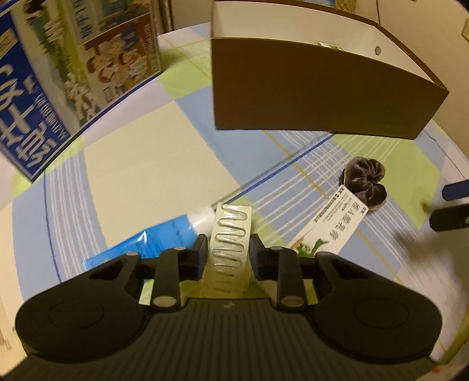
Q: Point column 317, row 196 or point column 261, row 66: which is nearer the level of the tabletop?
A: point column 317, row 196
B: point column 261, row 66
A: A: point column 317, row 196
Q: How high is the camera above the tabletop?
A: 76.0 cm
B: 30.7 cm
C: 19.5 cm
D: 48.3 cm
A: C: 19.5 cm
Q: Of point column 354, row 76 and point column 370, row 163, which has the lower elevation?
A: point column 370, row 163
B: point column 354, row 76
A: A: point column 370, row 163
